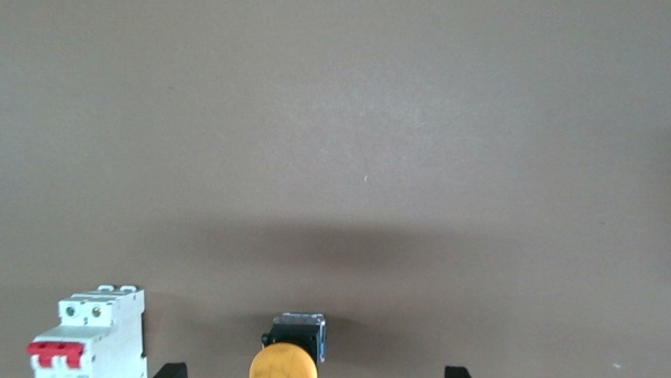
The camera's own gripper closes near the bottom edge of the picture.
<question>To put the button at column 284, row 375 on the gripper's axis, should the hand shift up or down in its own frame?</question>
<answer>Down</answer>
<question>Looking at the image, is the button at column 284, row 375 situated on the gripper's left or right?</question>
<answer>Left</answer>
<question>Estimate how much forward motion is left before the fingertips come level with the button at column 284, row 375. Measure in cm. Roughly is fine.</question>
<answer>8 centimetres</answer>
